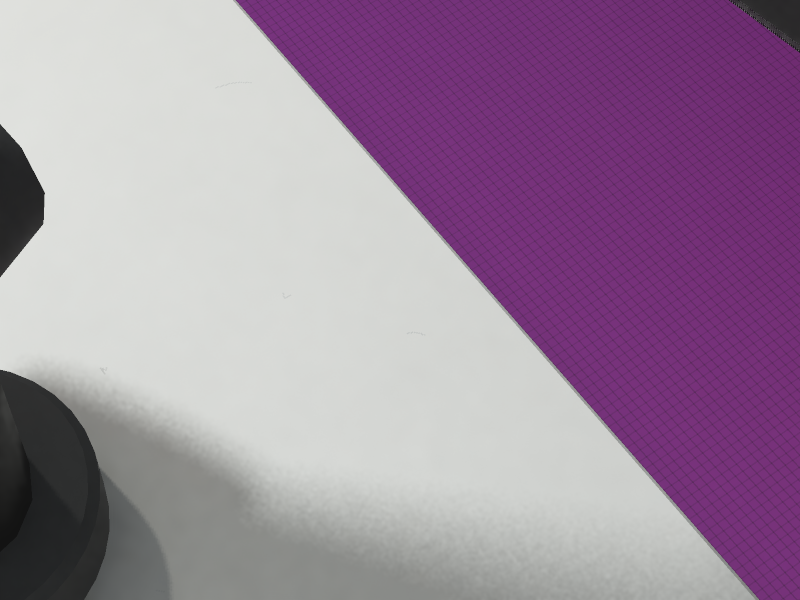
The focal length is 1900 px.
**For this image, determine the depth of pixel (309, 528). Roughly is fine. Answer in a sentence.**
The camera's distance to pixel (309, 528) comes out to 741mm.

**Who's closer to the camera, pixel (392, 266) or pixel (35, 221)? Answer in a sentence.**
The nearer to the camera, of pixel (392, 266) and pixel (35, 221), is pixel (35, 221).

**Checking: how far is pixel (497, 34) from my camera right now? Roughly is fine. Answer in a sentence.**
Pixel (497, 34) lies at roughly 2113mm from the camera.

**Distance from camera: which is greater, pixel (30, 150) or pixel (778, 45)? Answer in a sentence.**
Between pixel (30, 150) and pixel (778, 45), the greater distance from the camera belongs to pixel (778, 45).

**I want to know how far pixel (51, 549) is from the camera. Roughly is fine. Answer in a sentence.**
In this image, the depth of pixel (51, 549) is roughly 698mm.

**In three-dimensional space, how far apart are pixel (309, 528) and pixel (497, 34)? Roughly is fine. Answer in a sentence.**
The actual distance between pixel (309, 528) and pixel (497, 34) is close to 1432mm.

